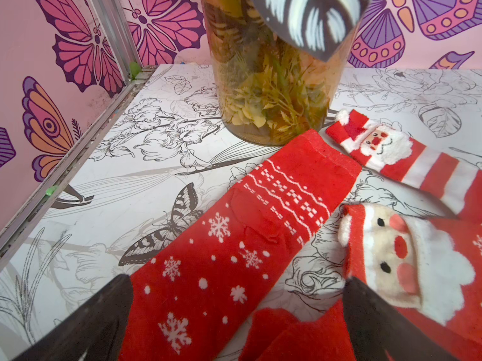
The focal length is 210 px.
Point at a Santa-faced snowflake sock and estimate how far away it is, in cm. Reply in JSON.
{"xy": [200, 287], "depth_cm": 15.8}
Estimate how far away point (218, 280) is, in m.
0.160
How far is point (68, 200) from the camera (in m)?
0.221
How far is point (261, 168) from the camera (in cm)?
22.1
